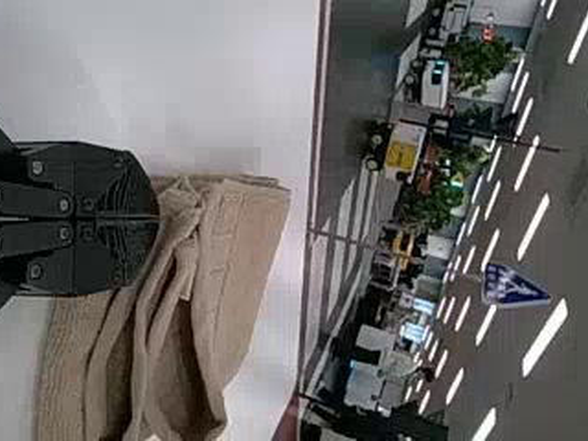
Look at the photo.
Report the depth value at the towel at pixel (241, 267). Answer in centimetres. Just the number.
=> 39.2
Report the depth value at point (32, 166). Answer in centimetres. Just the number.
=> 14.6
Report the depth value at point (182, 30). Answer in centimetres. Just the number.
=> 27.1
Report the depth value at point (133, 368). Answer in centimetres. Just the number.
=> 27.5
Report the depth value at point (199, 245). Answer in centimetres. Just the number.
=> 27.9
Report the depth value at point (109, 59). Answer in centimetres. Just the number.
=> 23.0
